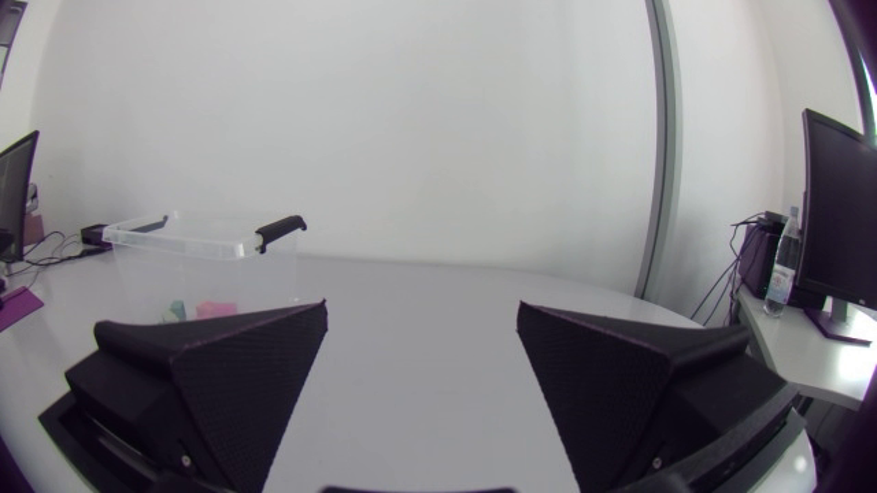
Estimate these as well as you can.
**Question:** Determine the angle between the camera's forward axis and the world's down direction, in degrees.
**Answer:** 75

